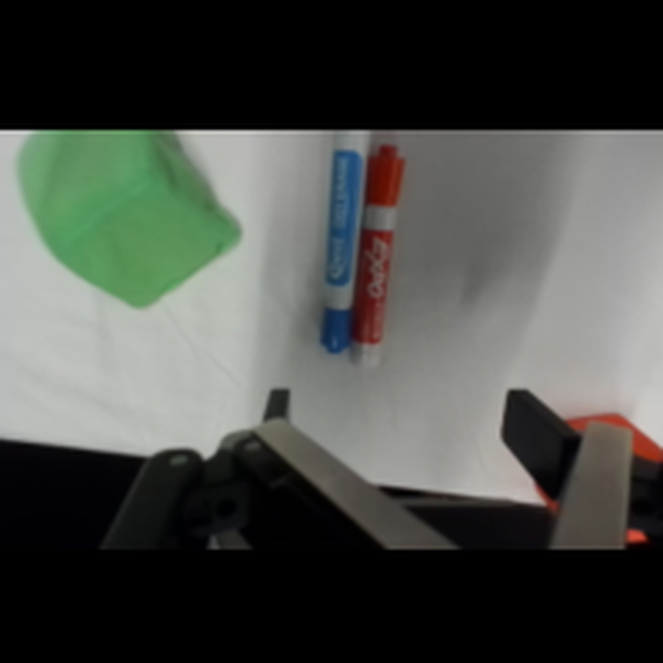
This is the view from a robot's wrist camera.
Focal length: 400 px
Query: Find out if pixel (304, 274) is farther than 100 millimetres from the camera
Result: yes
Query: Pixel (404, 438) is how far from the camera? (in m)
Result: I'd say 0.277 metres.
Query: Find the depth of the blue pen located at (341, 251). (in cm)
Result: I'd estimate 21.6 centimetres.
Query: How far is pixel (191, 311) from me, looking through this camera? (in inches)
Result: It's 9.6 inches away.
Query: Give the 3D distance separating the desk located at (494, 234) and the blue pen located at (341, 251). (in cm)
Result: Best guess: 8.6 centimetres.
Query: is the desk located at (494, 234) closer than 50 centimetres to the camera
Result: yes
